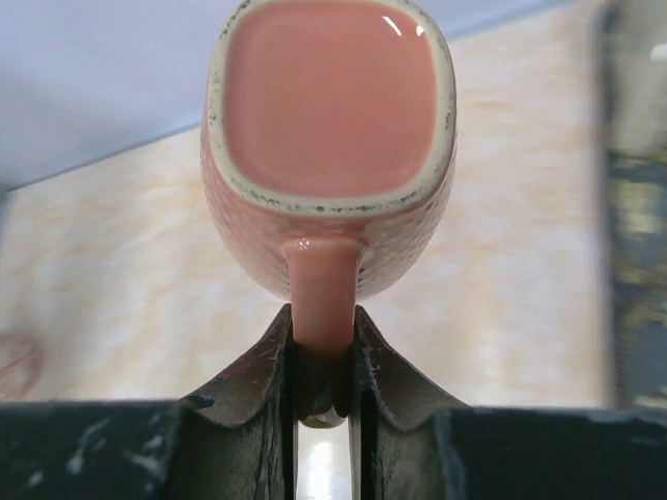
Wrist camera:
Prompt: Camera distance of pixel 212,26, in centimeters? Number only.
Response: 45.0

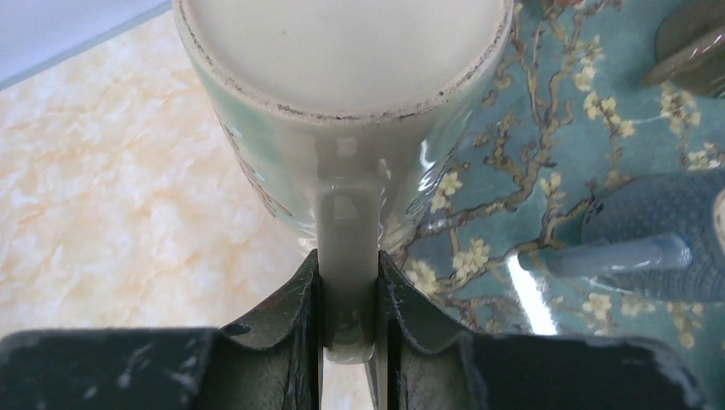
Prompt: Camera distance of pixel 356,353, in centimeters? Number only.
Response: 11.6

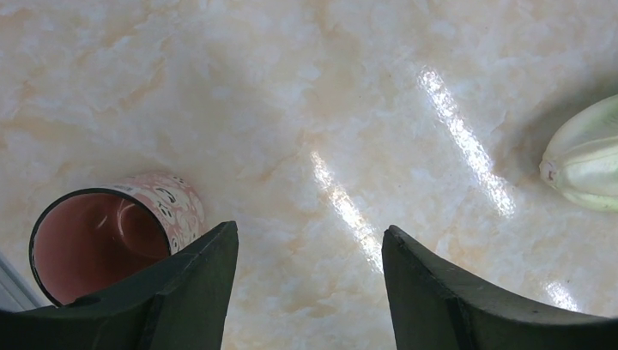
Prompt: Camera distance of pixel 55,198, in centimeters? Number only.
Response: 33.3

